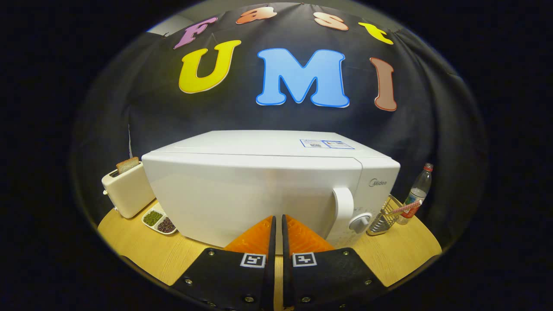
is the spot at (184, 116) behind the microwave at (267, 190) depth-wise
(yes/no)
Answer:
yes
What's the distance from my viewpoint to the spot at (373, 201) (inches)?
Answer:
roughly 6.2 in
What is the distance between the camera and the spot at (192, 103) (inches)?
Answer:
roughly 18.2 in
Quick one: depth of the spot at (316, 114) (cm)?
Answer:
roughly 47.5 cm
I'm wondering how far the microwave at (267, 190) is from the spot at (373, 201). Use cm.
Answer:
roughly 14.4 cm
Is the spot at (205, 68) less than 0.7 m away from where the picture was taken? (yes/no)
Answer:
yes
